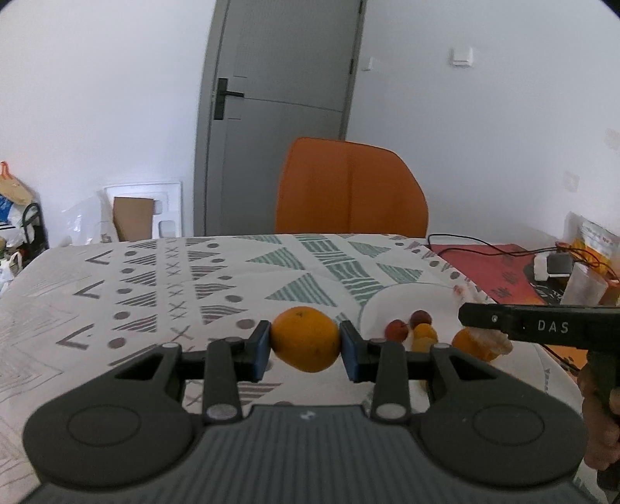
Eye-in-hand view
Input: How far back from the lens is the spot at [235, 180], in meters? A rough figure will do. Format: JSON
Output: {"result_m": 1.5}
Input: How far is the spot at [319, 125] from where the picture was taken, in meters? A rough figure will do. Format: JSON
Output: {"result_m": 1.6}
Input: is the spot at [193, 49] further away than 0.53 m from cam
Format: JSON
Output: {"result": true}
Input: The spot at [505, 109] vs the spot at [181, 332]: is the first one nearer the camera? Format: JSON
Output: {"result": false}
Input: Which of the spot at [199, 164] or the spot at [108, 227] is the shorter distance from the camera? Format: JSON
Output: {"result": "spot at [108, 227]"}
